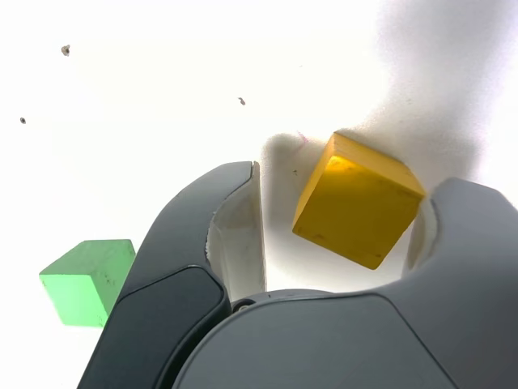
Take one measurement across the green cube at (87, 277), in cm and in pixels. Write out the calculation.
Real span ≈ 5.3 cm
Edge pixels: (87, 241), (87, 326)
Apparent span = 326 − 241 = 85 px
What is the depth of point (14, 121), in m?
0.187
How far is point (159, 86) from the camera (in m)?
0.158
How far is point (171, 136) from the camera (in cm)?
16.7
